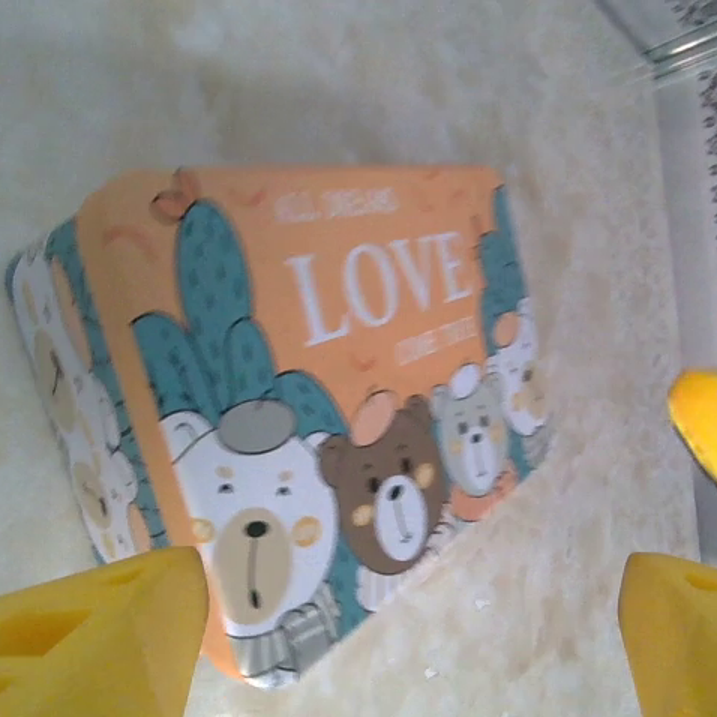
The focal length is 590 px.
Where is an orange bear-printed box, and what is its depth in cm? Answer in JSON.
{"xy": [287, 360], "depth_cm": 15.5}
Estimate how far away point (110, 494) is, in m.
0.159
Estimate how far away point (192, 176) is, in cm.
13.9
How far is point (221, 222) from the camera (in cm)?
14.3
